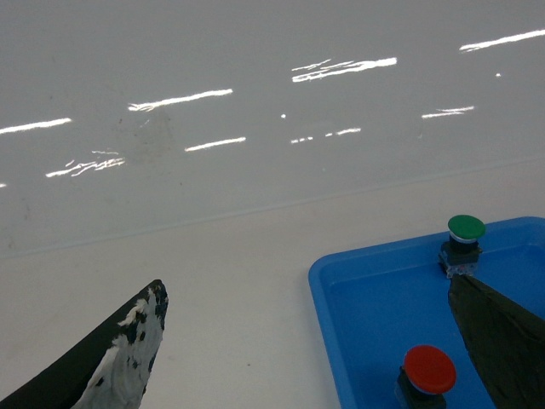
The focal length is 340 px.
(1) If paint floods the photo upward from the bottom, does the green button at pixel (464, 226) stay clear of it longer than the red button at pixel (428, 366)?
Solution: yes
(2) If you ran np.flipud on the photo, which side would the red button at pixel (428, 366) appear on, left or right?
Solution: right
